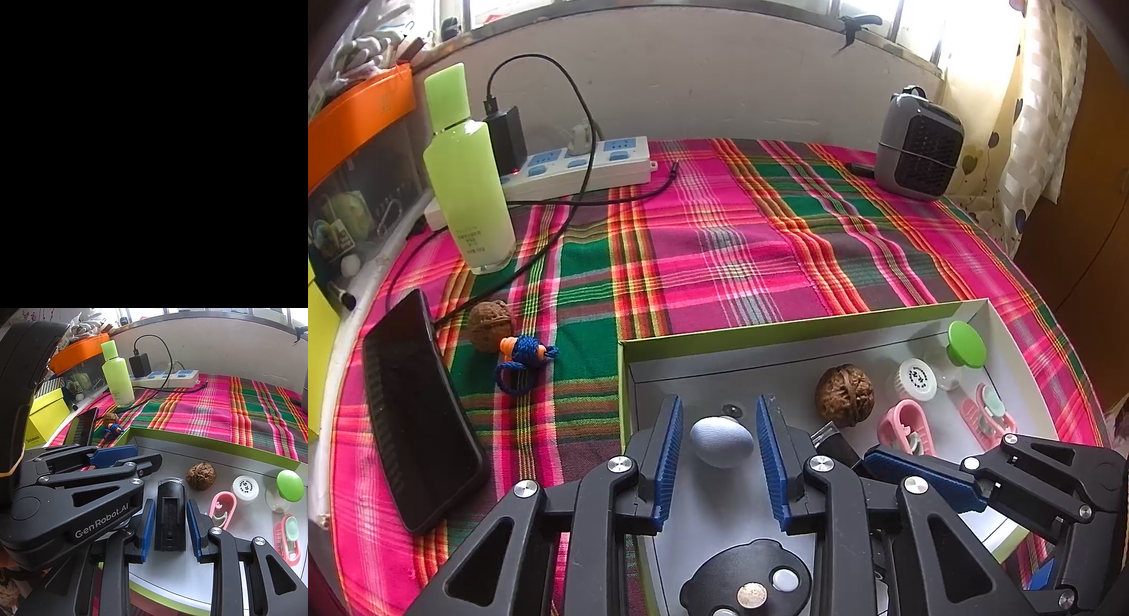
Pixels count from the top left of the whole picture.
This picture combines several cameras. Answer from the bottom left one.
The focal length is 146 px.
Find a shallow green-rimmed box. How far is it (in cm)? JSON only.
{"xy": [218, 447], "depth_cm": 14.2}
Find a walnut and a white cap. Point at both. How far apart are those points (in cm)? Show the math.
Walnut: at (201, 479), depth ≈ 12.8 cm
White cap: at (244, 489), depth ≈ 11.7 cm
Difference in the image plane ≈ 4.0 cm
Depth difference = 12.8 - 11.7 = 1.1 cm
Total distance = √(difference in the image plane² + depth difference²) = √(4.0² + 1.1²) = 4.1 cm
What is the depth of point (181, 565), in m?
0.105
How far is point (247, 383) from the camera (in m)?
0.299
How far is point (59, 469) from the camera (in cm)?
9.9
